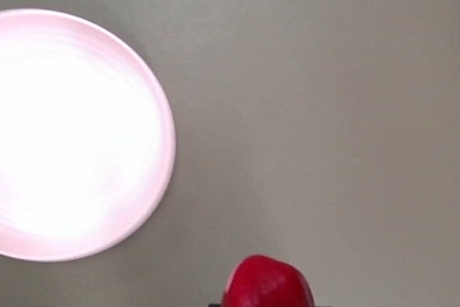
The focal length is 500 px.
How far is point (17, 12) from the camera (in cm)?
37.0
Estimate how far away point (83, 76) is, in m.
0.40
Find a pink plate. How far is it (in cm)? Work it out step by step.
Location: (37, 136)
Edges: (37, 10), (37, 260)
Size in the image = 260 - 10 = 250 px
Physical size ≈ 19.8 cm
Distance = focal length · physical size / size in the image = 500 · 19.8 / 250 = 39.6 cm
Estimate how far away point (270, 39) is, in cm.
44.3
